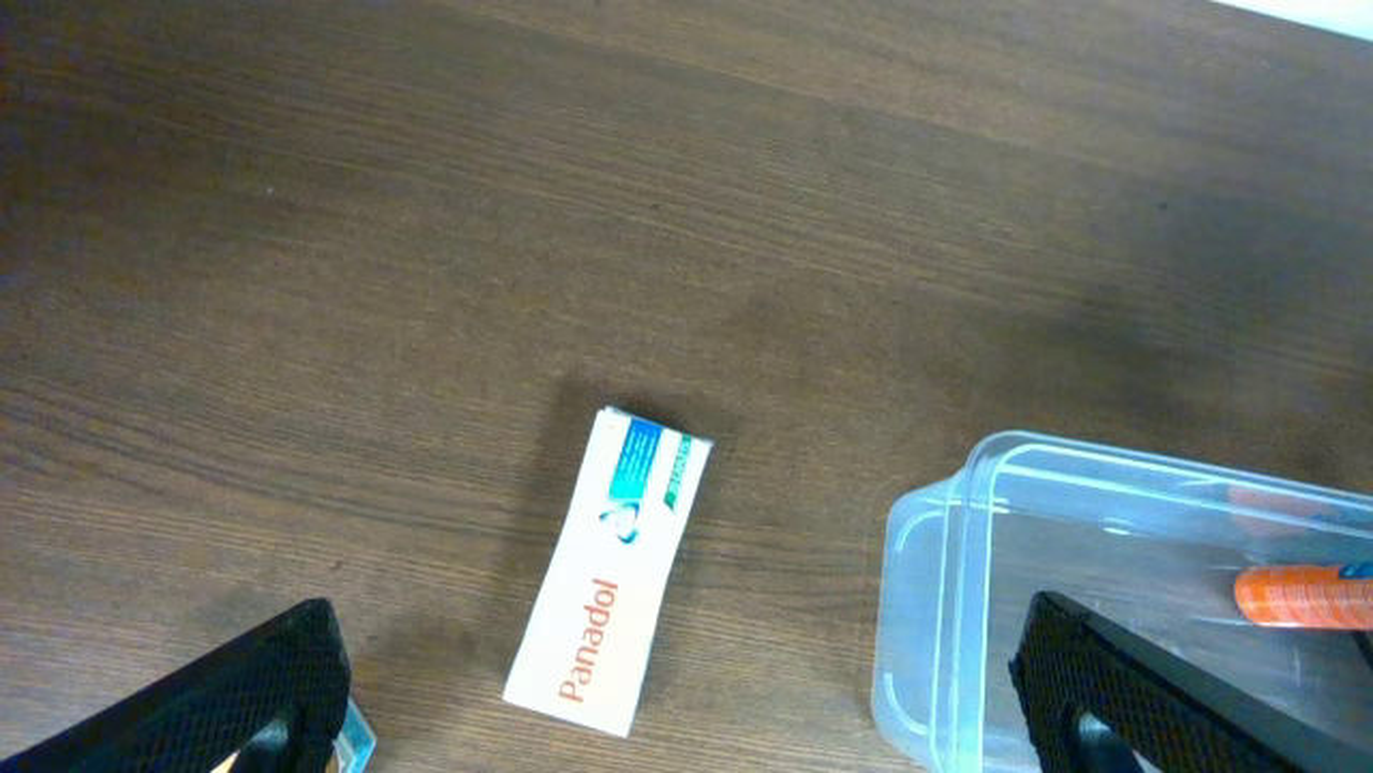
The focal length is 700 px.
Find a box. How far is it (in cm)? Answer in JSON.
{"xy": [573, 679], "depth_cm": 27.0}
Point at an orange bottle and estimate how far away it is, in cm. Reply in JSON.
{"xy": [1294, 598], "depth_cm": 31.2}
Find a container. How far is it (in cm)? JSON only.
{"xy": [1127, 529], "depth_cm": 34.7}
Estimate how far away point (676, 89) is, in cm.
38.2
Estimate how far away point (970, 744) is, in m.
0.21
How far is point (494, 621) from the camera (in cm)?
29.7
